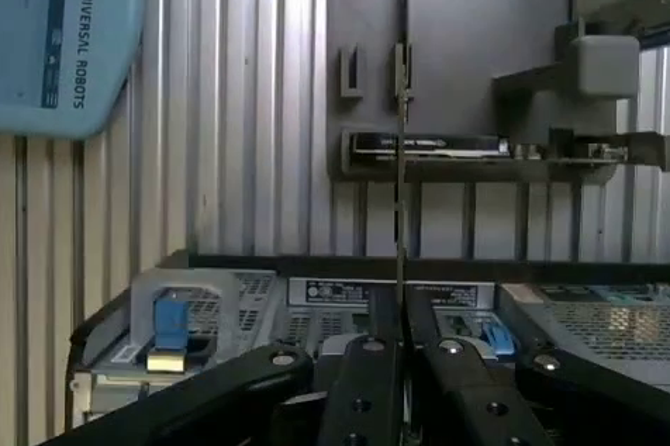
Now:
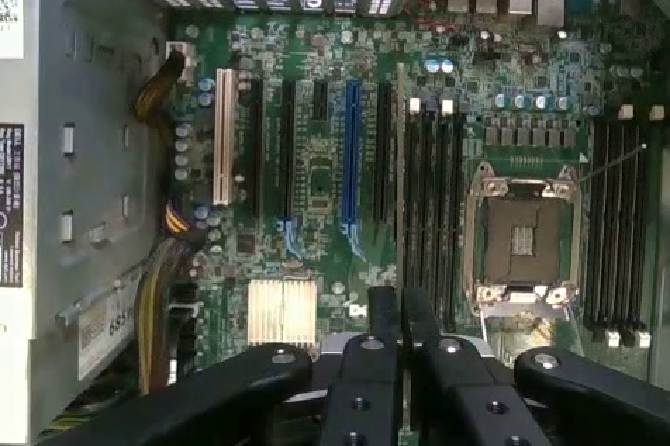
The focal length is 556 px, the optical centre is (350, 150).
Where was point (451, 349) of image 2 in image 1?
on the gripper
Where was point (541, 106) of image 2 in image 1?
hidden
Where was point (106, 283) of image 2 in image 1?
out of view
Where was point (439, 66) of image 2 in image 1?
hidden
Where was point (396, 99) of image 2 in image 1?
hidden
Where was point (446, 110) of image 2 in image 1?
hidden
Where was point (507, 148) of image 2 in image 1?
hidden
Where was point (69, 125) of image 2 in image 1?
out of view
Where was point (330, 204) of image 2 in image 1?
out of view
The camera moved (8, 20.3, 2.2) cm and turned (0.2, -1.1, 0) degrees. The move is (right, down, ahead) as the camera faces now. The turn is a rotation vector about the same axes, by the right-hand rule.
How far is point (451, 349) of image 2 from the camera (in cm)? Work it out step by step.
Same point in image 1: it moves with the camera, so can't triangulate
Depth by eye ≈ 11.0 cm
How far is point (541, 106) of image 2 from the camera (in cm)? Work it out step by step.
Same point in image 1: hidden, so can't triangulate
Depth by eye ≈ 35.7 cm
